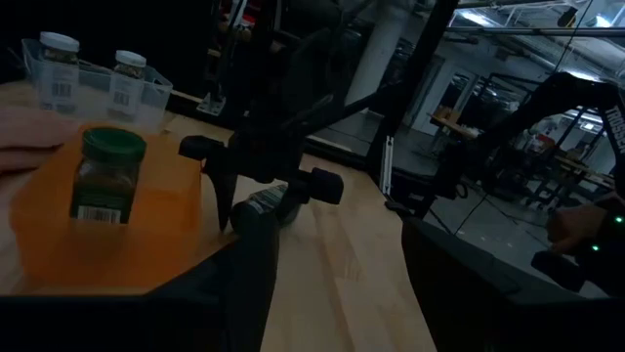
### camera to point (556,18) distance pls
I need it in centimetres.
384.3 cm

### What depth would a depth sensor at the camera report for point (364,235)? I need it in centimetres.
49.5 cm

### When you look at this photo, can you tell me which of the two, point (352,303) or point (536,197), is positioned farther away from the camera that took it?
point (536,197)

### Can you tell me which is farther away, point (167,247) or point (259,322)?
point (167,247)

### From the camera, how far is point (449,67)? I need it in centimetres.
427.8 cm

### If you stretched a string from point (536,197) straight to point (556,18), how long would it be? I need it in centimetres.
221.1 cm

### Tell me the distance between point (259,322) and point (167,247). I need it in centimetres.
21.5 cm

